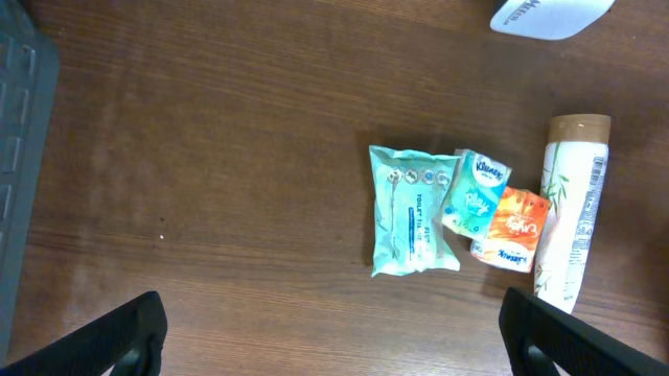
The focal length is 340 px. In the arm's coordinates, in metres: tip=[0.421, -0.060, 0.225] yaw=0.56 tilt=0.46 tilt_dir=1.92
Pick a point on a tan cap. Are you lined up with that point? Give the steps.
Tan cap: pixel (583, 126)
Where the gripper would land: (309, 222)
Error right in the picture ≈ 0.247 m
Error up in the picture ≈ 0.092 m
Picture right, in the arm's axes = (cos(yaw), sin(yaw)) = (cos(0.56), sin(0.56)) = (0.847, 0.531)
Picture up, in the arm's axes = (-sin(yaw), cos(yaw)) = (-0.531, 0.847)
Move = error right × picture right + error up × picture up = 0.247 × (0.847, 0.531) + 0.092 × (-0.531, 0.847) = (0.160, 0.209) m
Goal = tip + move = (0.421, -0.060) + (0.160, 0.209) = (0.581, 0.149) m
Distance to move = √(0.160² + 0.209²) = 0.263 m
Lined up (within 0.02 m)? 0.263 ≥ 0.02, so no
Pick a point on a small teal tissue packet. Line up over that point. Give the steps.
Small teal tissue packet: pixel (412, 172)
Where the gripper would land: (309, 222)
Error right in the picture ≈ 0.091 m
Error up in the picture ≈ 0.048 m
Picture right, in the arm's axes = (cos(yaw), sin(yaw)) = (cos(0.56), sin(0.56)) = (0.847, 0.531)
Picture up, in the arm's axes = (-sin(yaw), cos(yaw)) = (-0.531, 0.847)
Move = error right × picture right + error up × picture up = 0.091 × (0.847, 0.531) + 0.048 × (-0.531, 0.847) = (0.052, 0.089) m
Goal = tip + move = (0.421, -0.060) + (0.052, 0.089) = (0.473, 0.029) m
Distance to move = √(0.052² + 0.089²) = 0.103 m
Lined up already (within 0.02 m)? 0.103 ≥ 0.02, so no
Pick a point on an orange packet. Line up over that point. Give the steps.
Orange packet: pixel (507, 250)
Where the gripper would land: (309, 222)
Error right in the picture ≈ 0.190 m
Error up in the picture ≈ -0.025 m
Picture right, in the arm's axes = (cos(yaw), sin(yaw)) = (cos(0.56), sin(0.56)) = (0.847, 0.531)
Picture up, in the arm's axes = (-sin(yaw), cos(yaw)) = (-0.531, 0.847)
Move = error right × picture right + error up × picture up = 0.190 × (0.847, 0.531) + (-0.025) × (-0.531, 0.847) = (0.174, 0.080) m
Goal = tip + move = (0.421, -0.060) + (0.174, 0.080) = (0.595, 0.020) m
Distance to move = √(0.174² + 0.080²) = 0.192 m
Lined up already (within 0.02 m)? 0.192 ≥ 0.02, so no
